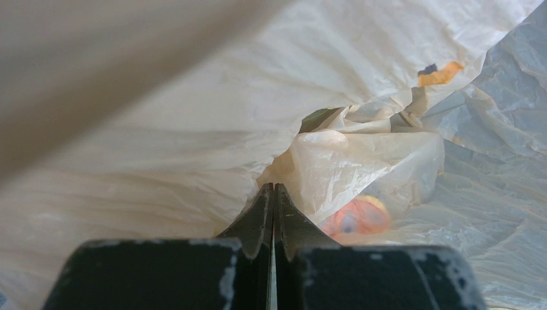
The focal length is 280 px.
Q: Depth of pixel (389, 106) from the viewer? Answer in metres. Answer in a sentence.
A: From the viewpoint of this photo, pixel (389, 106) is 0.186 metres away.
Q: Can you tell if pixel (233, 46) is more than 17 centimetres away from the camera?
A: No
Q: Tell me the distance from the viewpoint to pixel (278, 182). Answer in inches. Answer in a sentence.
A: In camera coordinates, pixel (278, 182) has a depth of 6.0 inches.
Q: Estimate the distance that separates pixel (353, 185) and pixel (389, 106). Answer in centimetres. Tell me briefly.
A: Straight-line distance, pixel (353, 185) to pixel (389, 106): 6.7 centimetres.
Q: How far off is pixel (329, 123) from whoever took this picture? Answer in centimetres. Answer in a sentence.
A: In camera coordinates, pixel (329, 123) has a depth of 16.7 centimetres.
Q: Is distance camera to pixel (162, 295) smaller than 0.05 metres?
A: Yes
